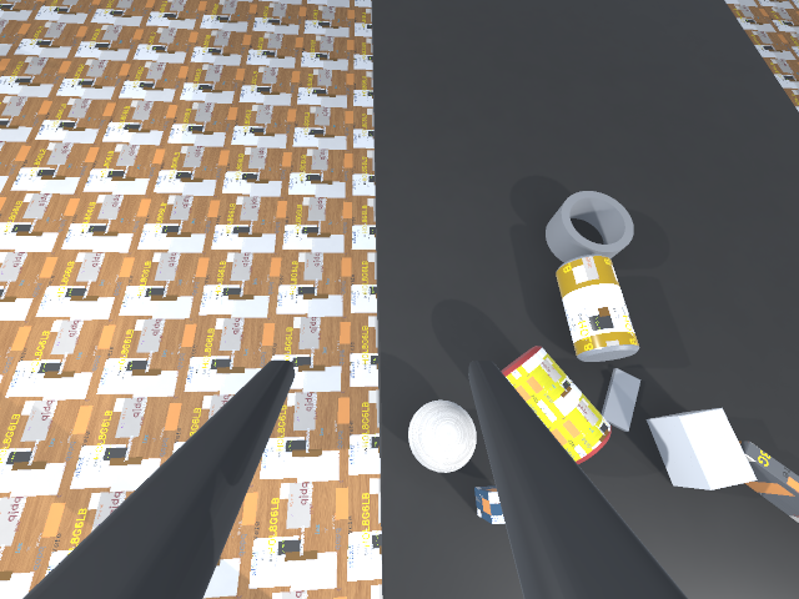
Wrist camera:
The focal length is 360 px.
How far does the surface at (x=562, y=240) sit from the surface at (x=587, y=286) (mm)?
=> 88 millimetres.
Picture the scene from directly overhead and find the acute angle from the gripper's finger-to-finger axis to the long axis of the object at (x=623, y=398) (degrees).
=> 62 degrees.
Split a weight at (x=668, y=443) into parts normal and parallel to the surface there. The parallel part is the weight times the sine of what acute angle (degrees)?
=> 90 degrees.
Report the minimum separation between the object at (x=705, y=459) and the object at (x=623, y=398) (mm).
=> 19 millimetres.
